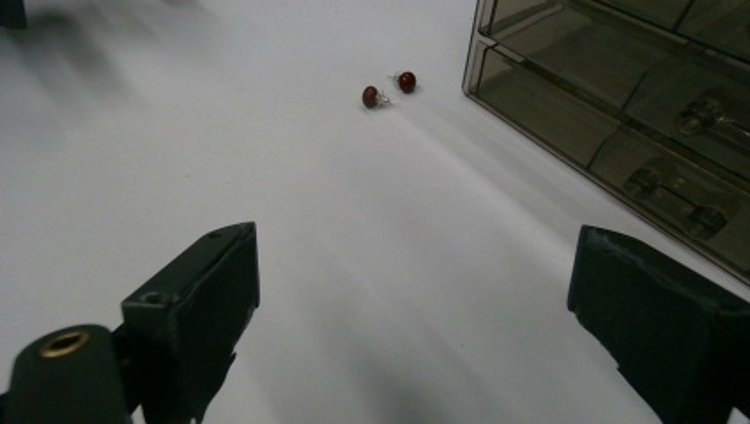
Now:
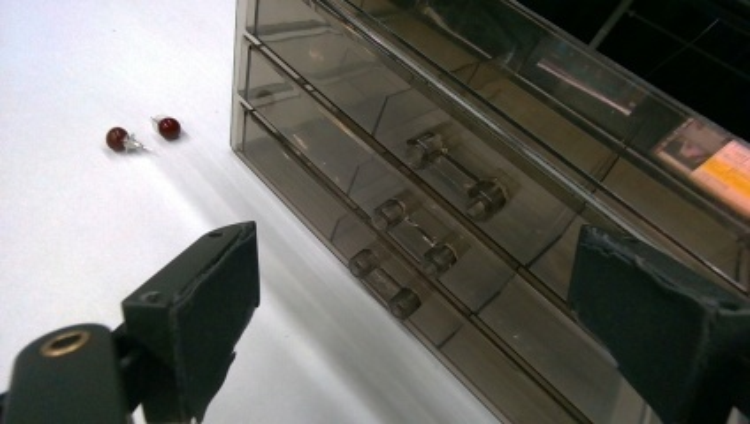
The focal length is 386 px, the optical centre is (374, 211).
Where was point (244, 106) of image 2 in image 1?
[485, 44]
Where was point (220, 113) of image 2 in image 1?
[443, 64]
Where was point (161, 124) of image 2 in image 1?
[401, 79]
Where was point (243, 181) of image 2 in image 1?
[481, 121]
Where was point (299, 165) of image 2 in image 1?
[553, 90]
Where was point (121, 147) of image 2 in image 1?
[373, 103]
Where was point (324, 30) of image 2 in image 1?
out of view
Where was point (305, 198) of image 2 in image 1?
[556, 126]
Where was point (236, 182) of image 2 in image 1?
[475, 123]
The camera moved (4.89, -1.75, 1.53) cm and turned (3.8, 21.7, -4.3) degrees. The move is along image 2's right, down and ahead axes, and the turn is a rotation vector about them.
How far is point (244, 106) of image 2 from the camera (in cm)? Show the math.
In image 1: (485, 44)
Lens distortion: small
Without the rotation = (485, 44) rotated by (-3.8, -21.7, 4.3) degrees = (345, 82)
Disparity in x = 345 - 244 = 101 px
Pixels from centre = 345 - 374 = -29 px
Depth = (focal length * move right - pixels from centre * move ahead) / disparity = (386 * 4.89 - (-29) * 1.53) / 101 = (1887.54 - (-44.37)) / 101 = 1931.91 / 101 = 19.1 cm
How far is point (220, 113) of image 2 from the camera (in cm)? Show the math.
In image 1: (443, 64)
Lens distortion: small
Without the rotation = (443, 64) rotated by (-3.8, -21.7, 4.3) degrees = (305, 93)
Disparity in x = 305 - 220 = 85 px
Pixels from centre = 305 - 374 = -69 px
Depth = (focal length * move right - pixels from centre * move ahead) / disparity = (386 * 4.89 - (-69) * 1.53) / 85 = (1887.54 - (-105.57)) / 85 = 1993.11 / 85 = 23.4 cm
